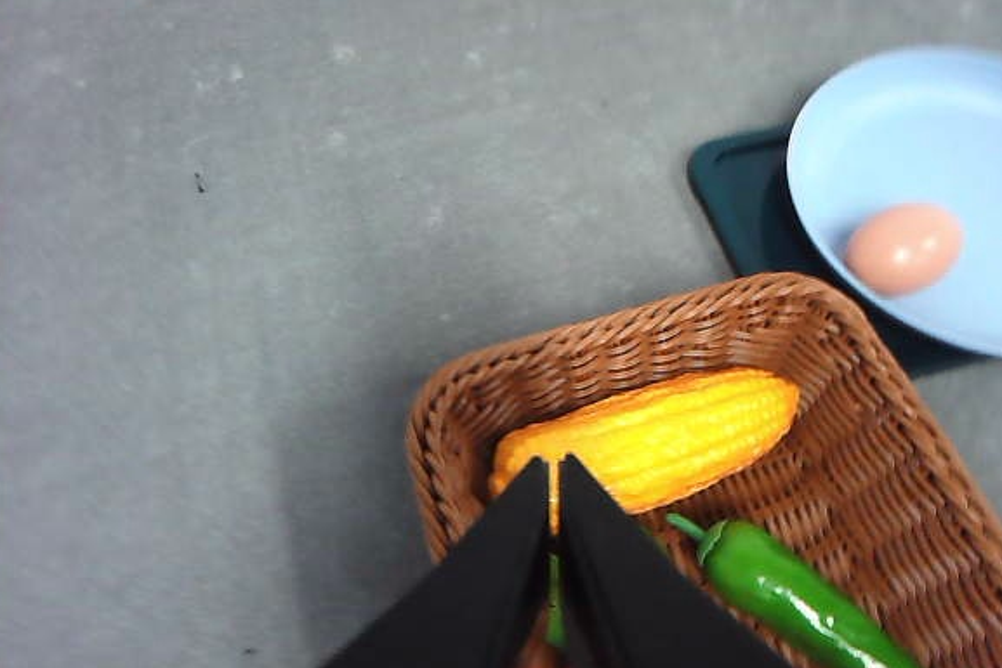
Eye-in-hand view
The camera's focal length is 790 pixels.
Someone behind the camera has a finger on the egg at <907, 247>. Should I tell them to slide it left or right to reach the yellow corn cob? Left
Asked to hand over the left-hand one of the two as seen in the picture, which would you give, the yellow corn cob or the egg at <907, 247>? The yellow corn cob
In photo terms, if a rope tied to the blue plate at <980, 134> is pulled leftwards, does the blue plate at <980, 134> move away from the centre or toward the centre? Toward the centre
